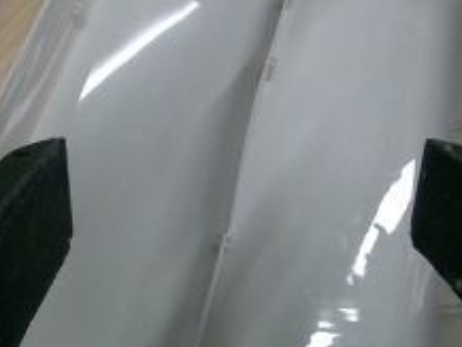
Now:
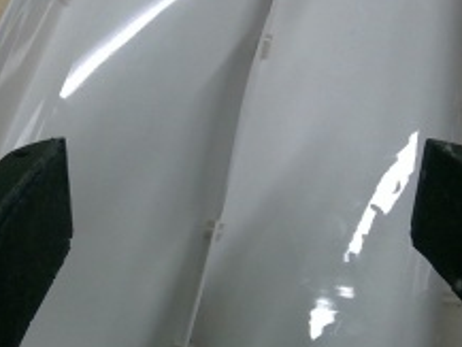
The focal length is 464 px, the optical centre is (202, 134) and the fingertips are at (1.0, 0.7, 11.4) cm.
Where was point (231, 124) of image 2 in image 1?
[237, 142]
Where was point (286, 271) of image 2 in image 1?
[290, 284]
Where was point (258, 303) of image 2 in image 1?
[264, 314]
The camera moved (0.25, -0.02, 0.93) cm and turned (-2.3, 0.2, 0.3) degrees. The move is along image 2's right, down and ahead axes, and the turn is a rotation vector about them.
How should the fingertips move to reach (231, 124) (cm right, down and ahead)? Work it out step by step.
Same point in image 1: (237, 142)
Lens distortion: small
Without the rotation = (237, 142) rotated by (2.3, -0.2, -0.3) degrees = (235, 123)
Parallax in x = 235 - 231 = 4 px, too small to triangulate
Depth ≈ 17.6 cm
Right of the camera = (x - centre x) × depth / focal length = (231 - 202) × 17.6 / 464 = 1.1 cm
Down from the camera = (y - centre y) × depth / focal length = (124 - 134) × 17.6 / 464 = -0.4 cm
From the fingertips = (right, down, depth) - fingertips = (1.1, -0.4, 17.6) - (1.0, 0.7, 11.4) = (0.1, -1.1, 6.2) cm
Between the fingers? no
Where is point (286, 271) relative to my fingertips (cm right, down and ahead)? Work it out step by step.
Same point in image 1: (290, 284)
Lens distortion: small
Without the rotation = (290, 284) rotated by (2.3, -0.2, -0.3) degrees = (288, 263)
Parallax in y = 263 - 271 = -8 px, too small to triangulate
Depth ≈ 16.0 cm
Right of the camera = (x - centre x) × depth / focal length = (286 - 202) × 16.0 / 464 = 2.9 cm
Down from the camera = (y - centre y) × depth / focal length = (271 - 134) × 16.0 / 464 = 4.7 cm
From the fingertips = (right, down, depth) - fingertips = (2.9, 4.7, 16.0) - (1.0, 0.7, 11.4) = (1.9, 4.0, 4.6) cm
Between the fingers? no
